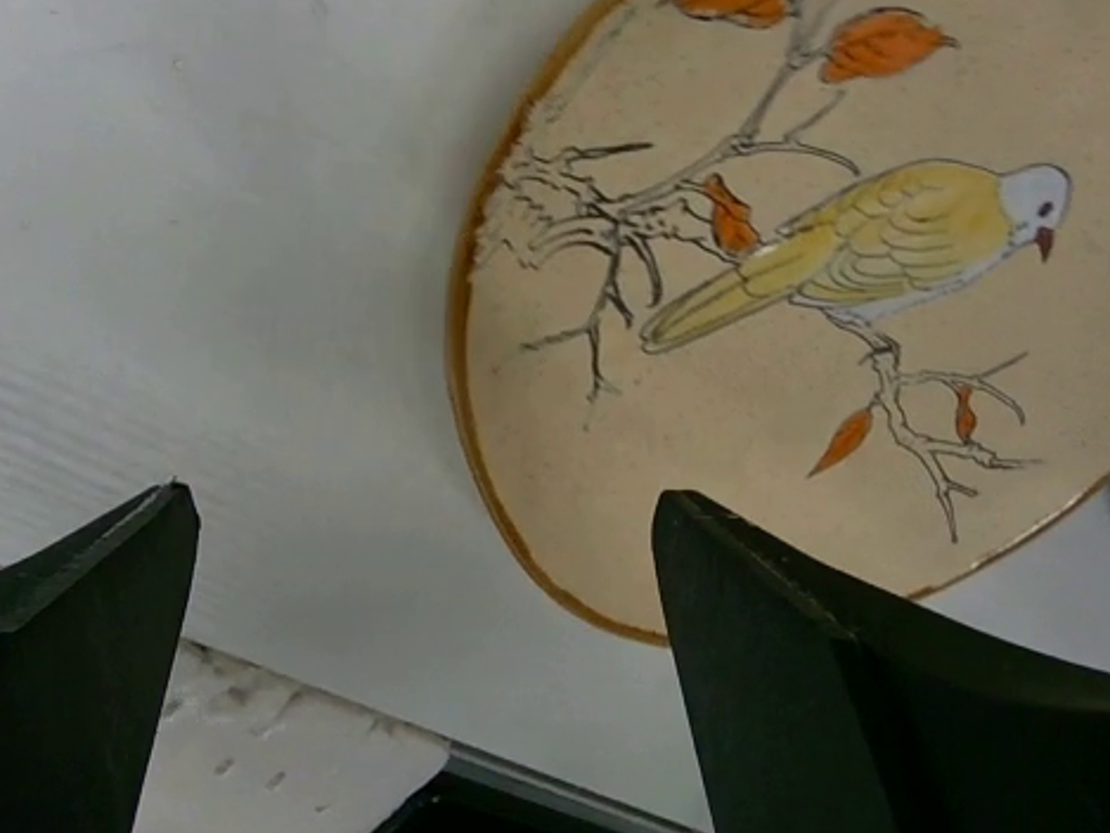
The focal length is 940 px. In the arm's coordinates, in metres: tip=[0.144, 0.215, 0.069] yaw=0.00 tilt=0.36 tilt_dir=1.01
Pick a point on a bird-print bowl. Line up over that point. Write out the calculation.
Bird-print bowl: pixel (820, 244)
Spot straight below the gripper: (366, 325)
Offset right in the picture ≈ 0.099 m
Offset up in the picture ≈ 0.013 m
Picture right, in the arm's axes = (cos(yaw), sin(yaw)) = (cos(0.00), sin(0.00)) = (1.000, 0.000)
Picture up, in the arm's axes = (-sin(yaw), cos(yaw)) = (0.000, 1.000)
Move = offset right × picture right + offset up × picture up = 0.099 × (1.000, 0.000) + 0.013 × (0.000, 1.000) = (0.099, 0.013) m
New position = tip + move = (0.144, 0.215) + (0.099, 0.013) = (0.243, 0.228) m
Length of the move = √(0.099² + 0.013²) = 0.100 m
Lined up before the move (within 0.02 m)? 0.100 ≥ 0.02, so no
